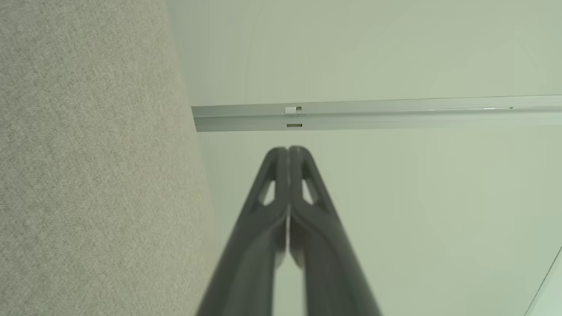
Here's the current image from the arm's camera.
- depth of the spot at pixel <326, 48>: 71.6 cm
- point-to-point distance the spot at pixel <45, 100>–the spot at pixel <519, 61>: 81.0 cm
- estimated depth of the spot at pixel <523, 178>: 90.1 cm
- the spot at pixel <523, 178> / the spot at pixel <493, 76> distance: 32.1 cm
